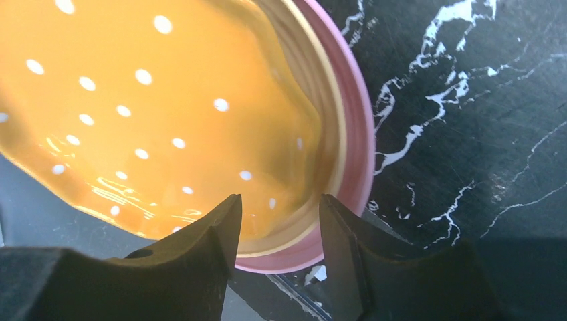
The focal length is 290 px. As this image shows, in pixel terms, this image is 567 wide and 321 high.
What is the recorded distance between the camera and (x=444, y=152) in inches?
5.92

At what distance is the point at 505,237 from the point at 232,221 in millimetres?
142

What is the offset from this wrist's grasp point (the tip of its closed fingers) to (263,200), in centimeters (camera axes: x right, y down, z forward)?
(-0.5, 0.5, 2.8)

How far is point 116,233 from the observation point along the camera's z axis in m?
0.33

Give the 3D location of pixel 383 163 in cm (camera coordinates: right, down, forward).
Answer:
(5.7, 0.0, 16.7)

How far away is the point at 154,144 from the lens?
0.18m

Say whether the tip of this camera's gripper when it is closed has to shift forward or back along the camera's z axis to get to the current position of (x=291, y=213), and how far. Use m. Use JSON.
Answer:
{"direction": "forward", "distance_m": 0.024}

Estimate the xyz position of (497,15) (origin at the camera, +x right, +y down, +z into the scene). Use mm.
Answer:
(92, -64, 123)

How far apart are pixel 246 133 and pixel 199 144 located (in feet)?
0.10

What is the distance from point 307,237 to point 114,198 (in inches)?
5.59

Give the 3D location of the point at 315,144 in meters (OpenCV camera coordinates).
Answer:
(0.016, -0.009, 0.146)

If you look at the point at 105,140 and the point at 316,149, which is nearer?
the point at 316,149

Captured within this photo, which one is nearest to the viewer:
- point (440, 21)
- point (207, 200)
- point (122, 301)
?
point (122, 301)

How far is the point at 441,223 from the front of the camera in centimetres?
16.3

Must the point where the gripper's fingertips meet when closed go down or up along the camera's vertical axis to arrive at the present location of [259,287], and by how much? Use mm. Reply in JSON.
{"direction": "down", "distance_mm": 89}

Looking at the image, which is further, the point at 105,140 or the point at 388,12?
the point at 105,140

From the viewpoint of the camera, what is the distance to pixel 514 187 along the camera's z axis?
5.56 inches

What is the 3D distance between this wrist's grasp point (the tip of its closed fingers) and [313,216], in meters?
0.03

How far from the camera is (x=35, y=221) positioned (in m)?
0.43

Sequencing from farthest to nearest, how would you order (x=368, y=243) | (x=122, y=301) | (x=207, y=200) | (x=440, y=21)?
(x=207, y=200)
(x=440, y=21)
(x=368, y=243)
(x=122, y=301)

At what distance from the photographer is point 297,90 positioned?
13.7 centimetres

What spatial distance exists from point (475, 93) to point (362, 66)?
0.06m

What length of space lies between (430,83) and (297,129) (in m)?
0.07

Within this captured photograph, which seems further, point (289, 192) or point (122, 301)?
point (289, 192)

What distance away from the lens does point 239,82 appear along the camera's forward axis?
141mm

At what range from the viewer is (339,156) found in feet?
0.47
